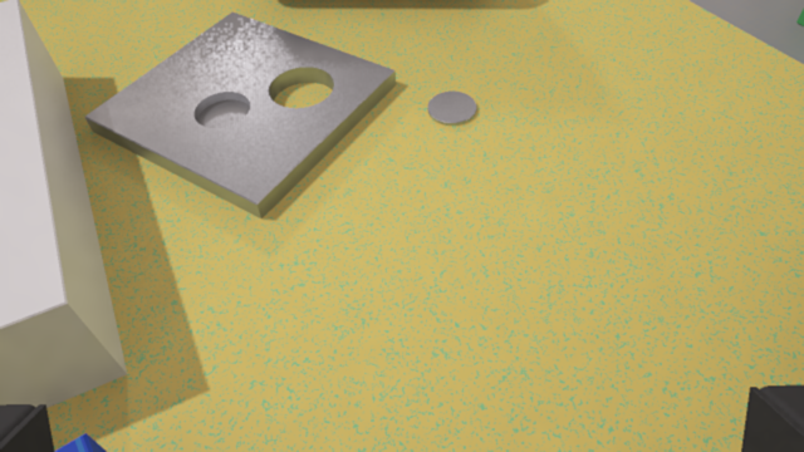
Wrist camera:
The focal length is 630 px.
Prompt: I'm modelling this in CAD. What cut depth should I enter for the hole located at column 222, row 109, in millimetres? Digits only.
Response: 5

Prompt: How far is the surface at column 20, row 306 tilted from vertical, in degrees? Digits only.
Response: 90

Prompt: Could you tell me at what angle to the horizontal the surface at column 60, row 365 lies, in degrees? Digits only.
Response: 90

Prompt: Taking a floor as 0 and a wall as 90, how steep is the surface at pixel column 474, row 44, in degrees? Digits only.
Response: 0

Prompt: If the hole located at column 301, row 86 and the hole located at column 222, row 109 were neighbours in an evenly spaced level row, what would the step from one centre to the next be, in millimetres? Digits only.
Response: 38

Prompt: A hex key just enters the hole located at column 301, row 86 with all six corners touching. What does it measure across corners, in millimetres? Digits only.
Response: 31

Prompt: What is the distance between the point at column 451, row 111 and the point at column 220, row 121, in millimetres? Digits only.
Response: 107

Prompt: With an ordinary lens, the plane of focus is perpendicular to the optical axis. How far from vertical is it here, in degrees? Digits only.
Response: 50

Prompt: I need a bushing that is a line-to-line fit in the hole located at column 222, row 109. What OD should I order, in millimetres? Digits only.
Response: 26

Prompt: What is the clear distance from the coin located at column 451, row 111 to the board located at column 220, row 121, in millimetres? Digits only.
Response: 21

